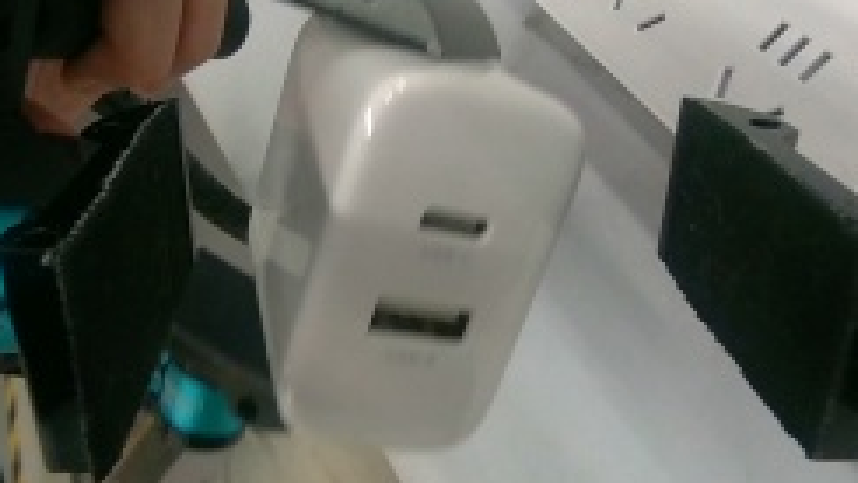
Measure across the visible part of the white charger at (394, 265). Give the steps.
True size ≈ 4.7 cm
Opposite edges: (349, 437), (448, 65)
Apparent size = √((448 − 349)² + (437 − 65)²) = 385 px
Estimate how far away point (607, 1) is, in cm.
20.9
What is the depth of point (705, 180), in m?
0.098
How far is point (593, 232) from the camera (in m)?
0.224
